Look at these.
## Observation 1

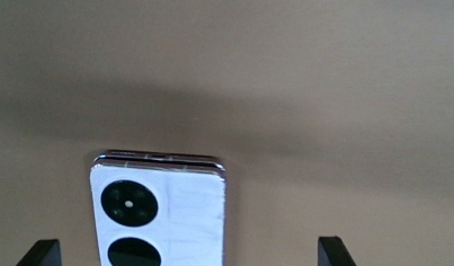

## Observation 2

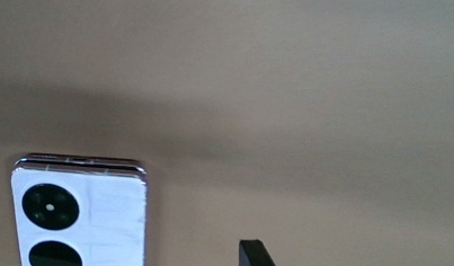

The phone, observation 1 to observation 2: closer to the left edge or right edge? left edge
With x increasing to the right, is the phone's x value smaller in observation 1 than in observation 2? no
